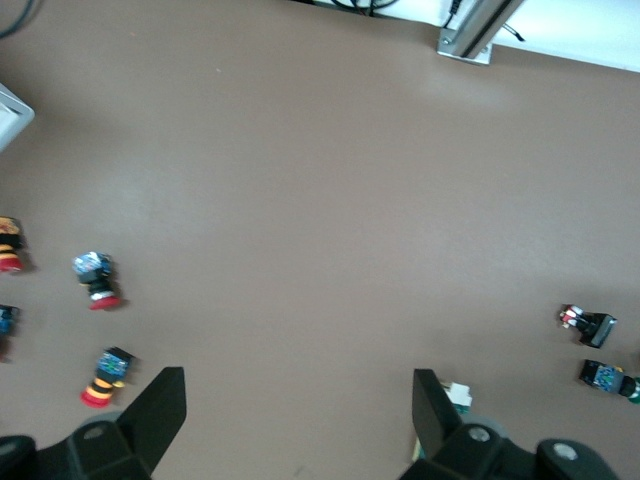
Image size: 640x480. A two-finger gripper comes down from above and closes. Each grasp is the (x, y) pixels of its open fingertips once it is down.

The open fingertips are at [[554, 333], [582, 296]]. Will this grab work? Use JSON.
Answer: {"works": true}

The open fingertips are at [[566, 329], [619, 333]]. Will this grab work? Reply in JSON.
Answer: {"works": false, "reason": "slips"}

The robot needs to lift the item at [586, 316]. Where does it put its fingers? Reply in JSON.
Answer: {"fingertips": [[573, 348], [582, 302]]}

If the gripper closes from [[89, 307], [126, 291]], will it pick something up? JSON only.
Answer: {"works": true}

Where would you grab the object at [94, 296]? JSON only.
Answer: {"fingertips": [[89, 251], [107, 310]]}

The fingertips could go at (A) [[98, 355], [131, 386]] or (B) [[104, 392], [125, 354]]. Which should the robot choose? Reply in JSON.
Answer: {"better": "A", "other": "finger_hits_object"}

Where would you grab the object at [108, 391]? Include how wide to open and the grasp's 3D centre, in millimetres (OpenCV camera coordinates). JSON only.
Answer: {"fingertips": [[94, 368], [132, 385]], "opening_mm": 59, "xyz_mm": [-298, 189, 547]}

